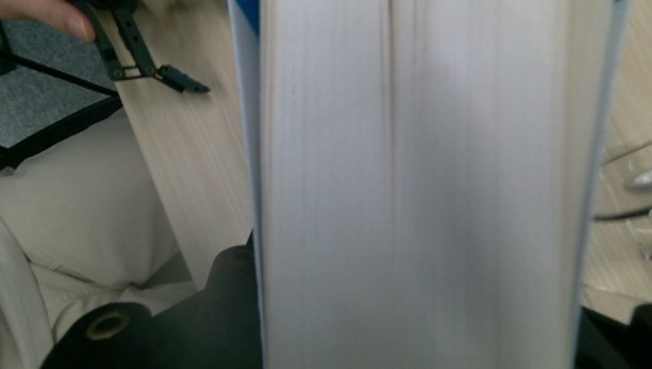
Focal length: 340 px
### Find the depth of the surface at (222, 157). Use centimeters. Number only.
29.5

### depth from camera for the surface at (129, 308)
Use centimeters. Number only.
6.3

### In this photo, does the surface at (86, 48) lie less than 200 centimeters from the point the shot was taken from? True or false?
True.

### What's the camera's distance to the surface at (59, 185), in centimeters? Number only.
36.2

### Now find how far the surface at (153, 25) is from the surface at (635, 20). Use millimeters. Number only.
423

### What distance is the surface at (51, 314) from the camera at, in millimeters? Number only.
341

